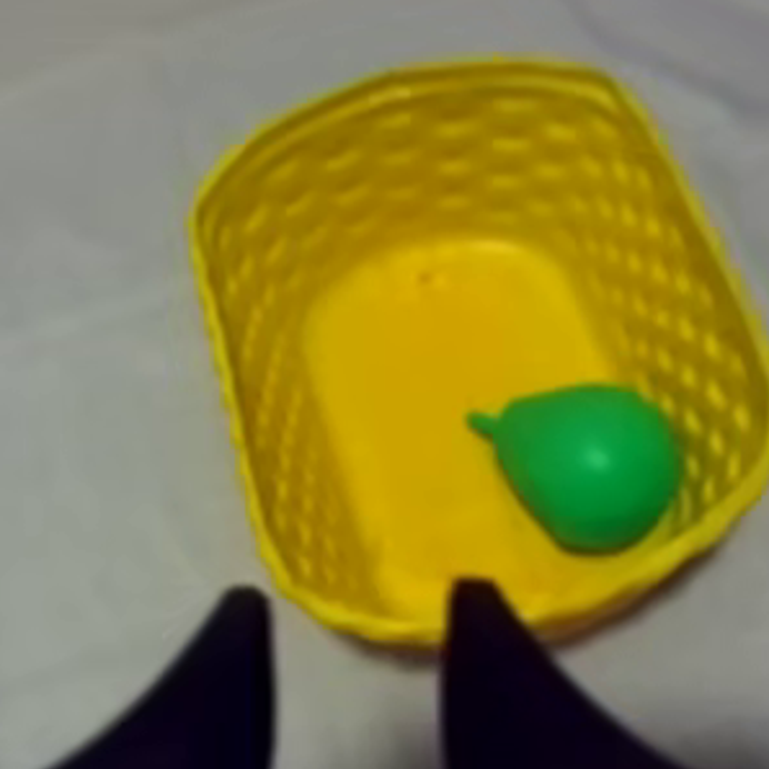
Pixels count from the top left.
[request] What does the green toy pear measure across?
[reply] 0.062 m.
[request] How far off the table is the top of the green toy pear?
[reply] 0.050 m.
